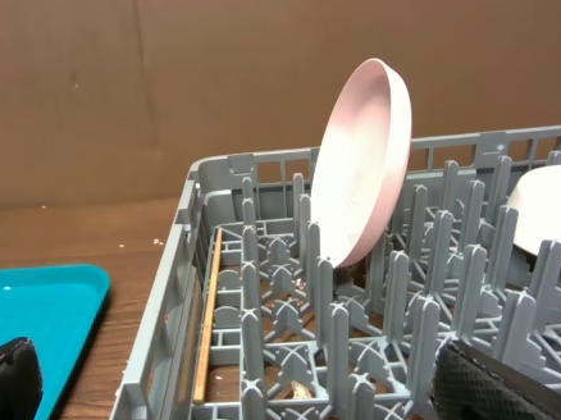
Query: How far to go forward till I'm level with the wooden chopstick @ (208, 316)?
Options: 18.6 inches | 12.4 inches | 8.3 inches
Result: 8.3 inches
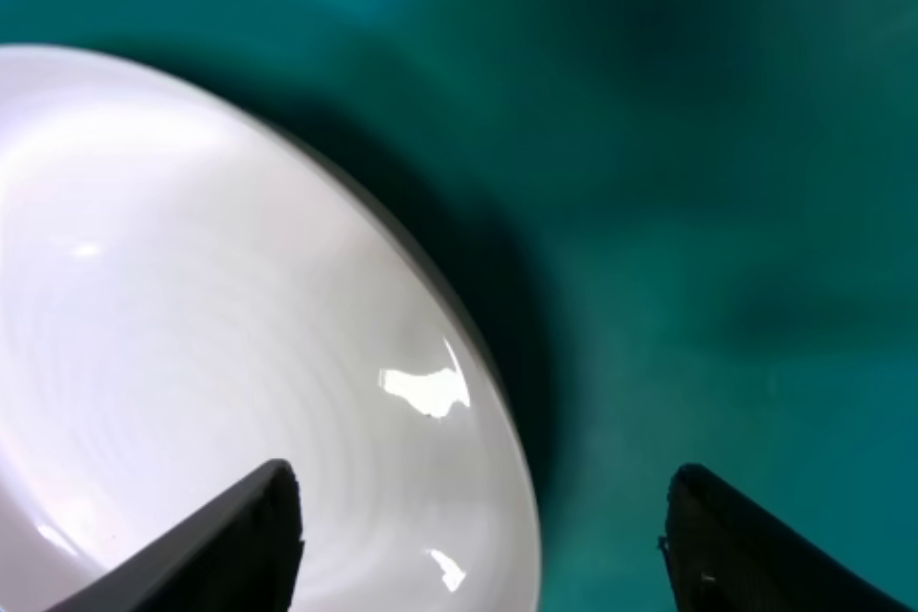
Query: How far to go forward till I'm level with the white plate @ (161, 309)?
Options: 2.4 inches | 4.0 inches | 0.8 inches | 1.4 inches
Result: 2.4 inches
